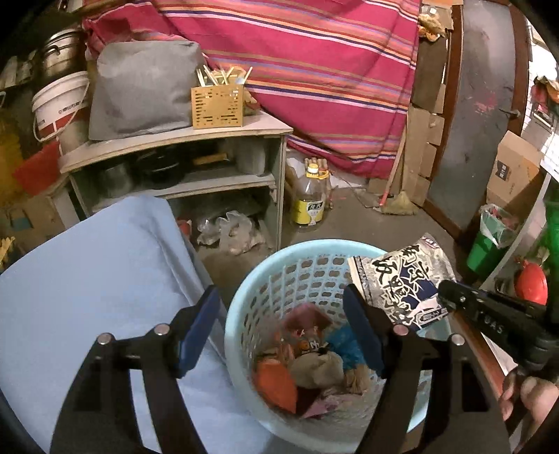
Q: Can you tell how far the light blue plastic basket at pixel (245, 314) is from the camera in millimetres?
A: 204
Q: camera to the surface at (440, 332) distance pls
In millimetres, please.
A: 182
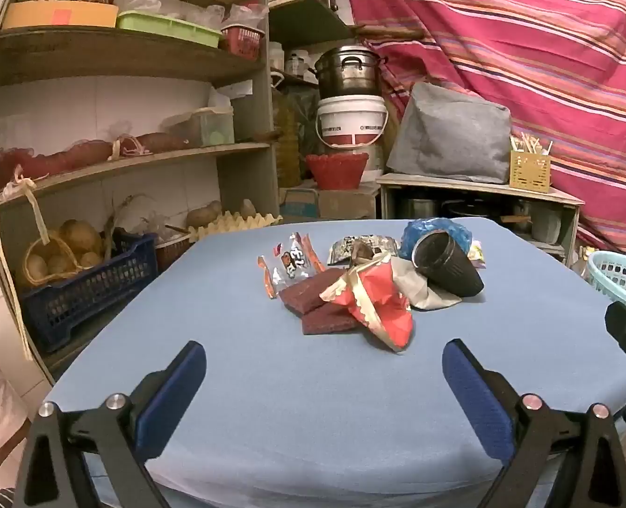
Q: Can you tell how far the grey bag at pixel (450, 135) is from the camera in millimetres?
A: 885
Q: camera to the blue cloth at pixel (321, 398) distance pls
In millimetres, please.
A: 210
